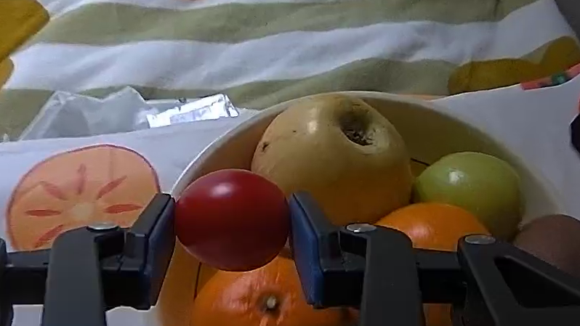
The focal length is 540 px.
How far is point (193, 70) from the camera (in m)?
0.59
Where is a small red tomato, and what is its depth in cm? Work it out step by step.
Pixel: (232, 217)
Edge pixels: (232, 169), (232, 270)
Span in the image = 270 - 169 = 101 px
Actual span ≈ 2.8 cm
Depth = focal length × actual span / span in the image = 540 × 2.8 / 101 = 15.0 cm
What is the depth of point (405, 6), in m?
0.67
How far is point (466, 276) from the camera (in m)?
0.09
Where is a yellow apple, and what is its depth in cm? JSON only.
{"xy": [333, 149], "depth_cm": 20.9}
